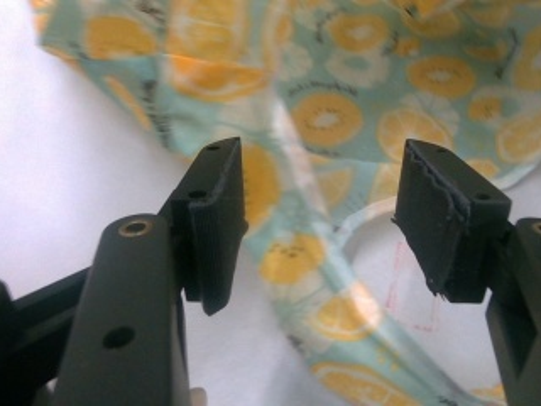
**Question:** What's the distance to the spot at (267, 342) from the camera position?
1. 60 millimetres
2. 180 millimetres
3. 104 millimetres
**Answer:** 2. 180 millimetres

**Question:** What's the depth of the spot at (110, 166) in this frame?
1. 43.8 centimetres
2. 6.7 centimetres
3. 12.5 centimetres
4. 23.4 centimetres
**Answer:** 4. 23.4 centimetres

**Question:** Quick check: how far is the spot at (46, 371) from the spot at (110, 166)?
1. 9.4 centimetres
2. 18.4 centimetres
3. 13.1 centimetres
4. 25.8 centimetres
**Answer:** 2. 18.4 centimetres

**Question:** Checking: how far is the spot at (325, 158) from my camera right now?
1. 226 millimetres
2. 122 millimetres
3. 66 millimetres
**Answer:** 1. 226 millimetres

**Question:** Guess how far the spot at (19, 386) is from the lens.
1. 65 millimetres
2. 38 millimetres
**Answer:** 1. 65 millimetres

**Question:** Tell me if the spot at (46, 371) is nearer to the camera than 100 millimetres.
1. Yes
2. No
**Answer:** 1. Yes

